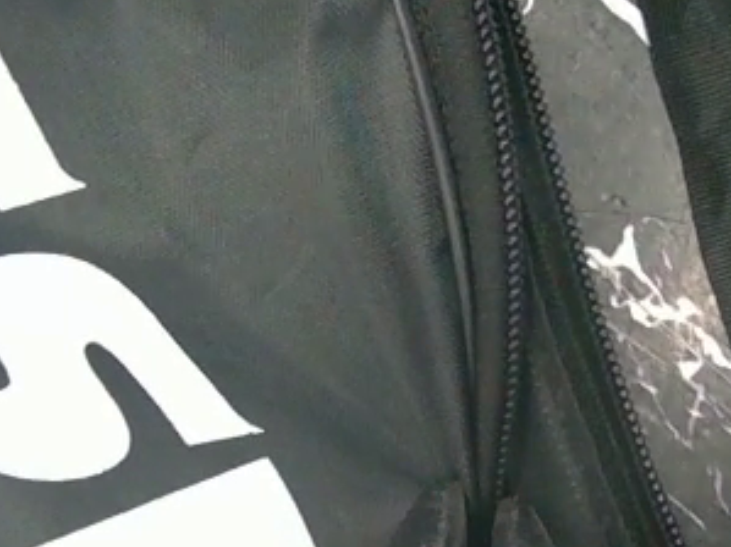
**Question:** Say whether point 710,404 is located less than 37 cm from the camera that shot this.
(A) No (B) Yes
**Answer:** B

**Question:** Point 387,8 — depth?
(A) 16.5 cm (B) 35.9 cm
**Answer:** A

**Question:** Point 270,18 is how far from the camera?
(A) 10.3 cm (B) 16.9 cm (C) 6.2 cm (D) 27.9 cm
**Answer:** B

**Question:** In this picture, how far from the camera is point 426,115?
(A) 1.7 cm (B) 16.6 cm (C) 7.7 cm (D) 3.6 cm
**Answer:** B

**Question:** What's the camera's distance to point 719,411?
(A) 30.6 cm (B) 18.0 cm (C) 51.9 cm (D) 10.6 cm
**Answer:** B

